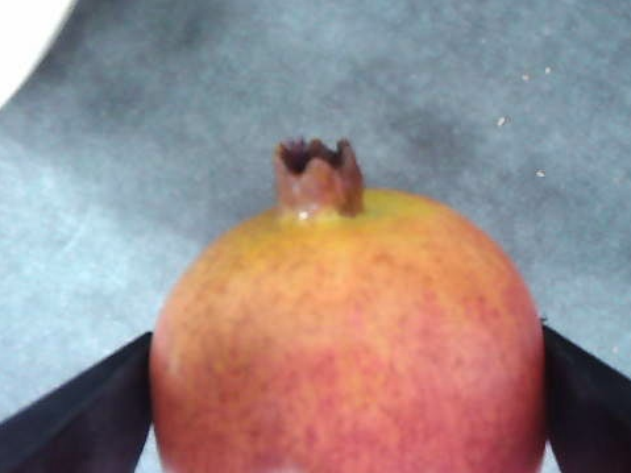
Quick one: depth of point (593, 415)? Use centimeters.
Roughly 9.7 centimeters
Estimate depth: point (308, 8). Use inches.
Roughly 5.0 inches
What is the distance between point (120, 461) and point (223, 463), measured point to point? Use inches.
Roughly 1.1 inches
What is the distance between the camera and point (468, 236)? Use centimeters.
Roughly 10.7 centimeters
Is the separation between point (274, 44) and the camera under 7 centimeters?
No
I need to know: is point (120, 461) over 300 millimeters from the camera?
No
